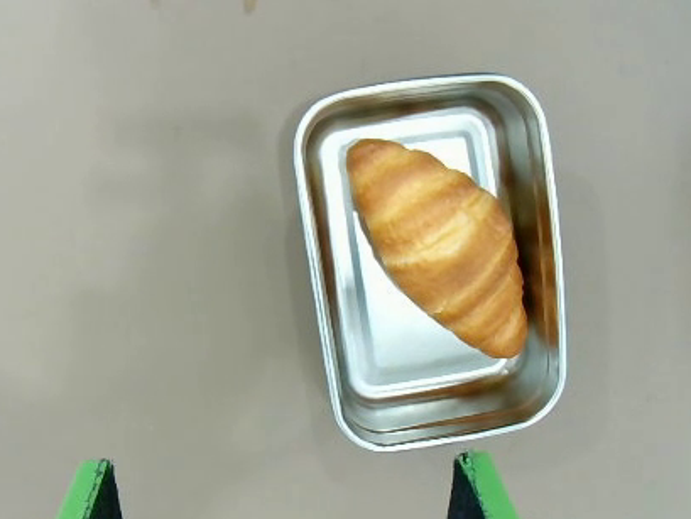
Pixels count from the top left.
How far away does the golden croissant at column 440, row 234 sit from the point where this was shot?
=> 29.3 cm, roughly.
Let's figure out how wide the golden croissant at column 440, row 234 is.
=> Around 6.7 cm across.
